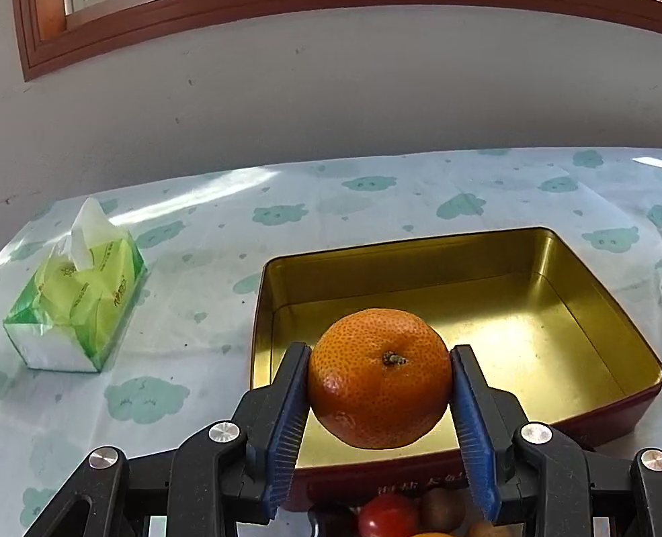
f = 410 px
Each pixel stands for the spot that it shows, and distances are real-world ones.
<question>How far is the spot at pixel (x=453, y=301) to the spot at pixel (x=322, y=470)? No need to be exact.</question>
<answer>~8 in</answer>
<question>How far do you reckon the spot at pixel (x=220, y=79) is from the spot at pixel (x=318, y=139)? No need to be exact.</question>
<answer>~8 in</answer>
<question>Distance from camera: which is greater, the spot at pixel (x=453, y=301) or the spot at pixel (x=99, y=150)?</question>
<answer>the spot at pixel (x=99, y=150)</answer>
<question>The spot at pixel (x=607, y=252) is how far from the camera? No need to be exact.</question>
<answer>~14 in</answer>
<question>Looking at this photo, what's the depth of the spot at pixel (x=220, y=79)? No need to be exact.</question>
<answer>~25 in</answer>
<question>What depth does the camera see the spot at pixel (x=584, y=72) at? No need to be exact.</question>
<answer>~23 in</answer>
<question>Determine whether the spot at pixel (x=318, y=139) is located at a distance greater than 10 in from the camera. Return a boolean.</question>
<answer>true</answer>
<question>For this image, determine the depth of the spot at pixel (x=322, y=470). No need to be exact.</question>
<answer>~7 in</answer>
